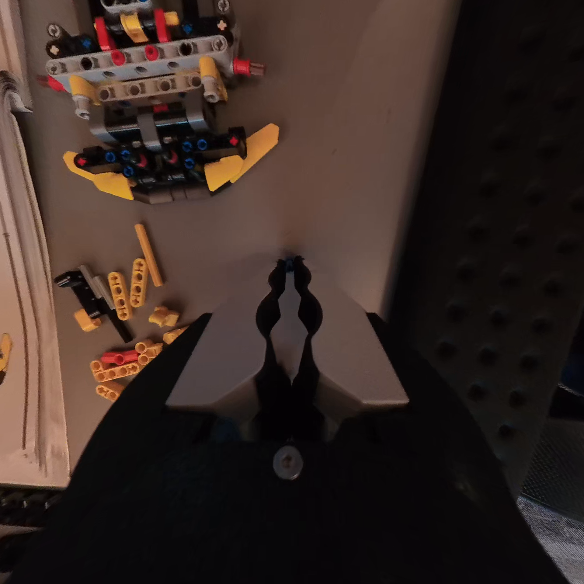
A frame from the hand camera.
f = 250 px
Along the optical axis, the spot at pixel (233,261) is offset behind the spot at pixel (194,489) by 109mm.
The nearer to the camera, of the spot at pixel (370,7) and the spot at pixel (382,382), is the spot at pixel (382,382).
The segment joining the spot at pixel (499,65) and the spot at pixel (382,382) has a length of 158mm.
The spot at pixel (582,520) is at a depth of 194mm.
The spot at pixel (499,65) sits 116mm from the camera.
